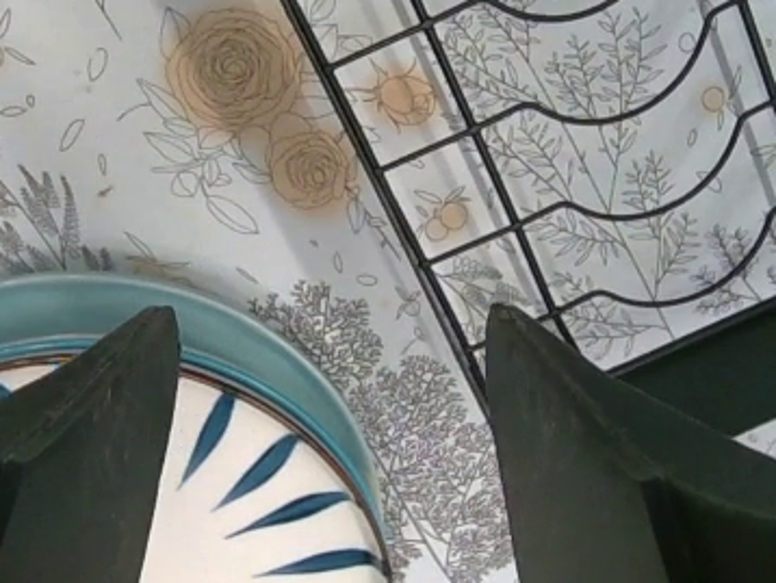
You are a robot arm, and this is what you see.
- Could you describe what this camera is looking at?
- Two dark gripper fingers reach in from the bottom of the view, over a pale surface printed with flowers and leafy sprigs. Round dishware sits at the lower left, and a black wire rack with curved bars stands at the upper right.
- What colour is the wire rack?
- Black
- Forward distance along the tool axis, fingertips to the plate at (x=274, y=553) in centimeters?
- approximately 2.0 centimetres
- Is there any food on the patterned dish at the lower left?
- No, none is visible.
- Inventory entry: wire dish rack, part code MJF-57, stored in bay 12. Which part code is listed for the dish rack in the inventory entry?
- MJF-57
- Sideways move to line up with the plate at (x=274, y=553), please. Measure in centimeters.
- left: 2.2 centimetres
